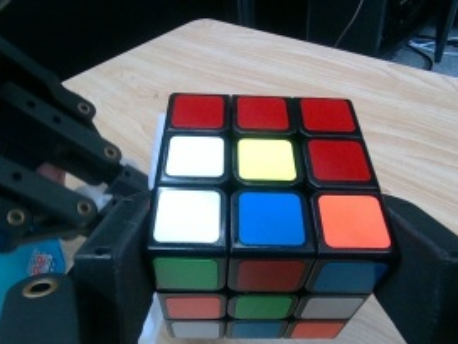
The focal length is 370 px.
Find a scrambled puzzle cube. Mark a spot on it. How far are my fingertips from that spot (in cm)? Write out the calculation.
Where the fingertips would meet: pixel (253, 230), depth ≈ 11.2 cm
Scrambled puzzle cube: pixel (271, 241), depth ≈ 7.3 cm
Ahead = object depth - fingertip depth = 7.3 - 11.2 = -3.9 cm
Right of the fingertips ≈ 0.0 cm
Down from the fingertips ≈ -0.1 cm
Total distance = sqrt(ahead^2 + right^2 + down^2) = sqrt((-3.9)^2 + 0.0^2 + (-0.1)^2) = 3.9 cm
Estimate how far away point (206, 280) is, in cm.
8.1
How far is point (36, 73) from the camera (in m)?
0.138
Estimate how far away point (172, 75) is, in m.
0.445
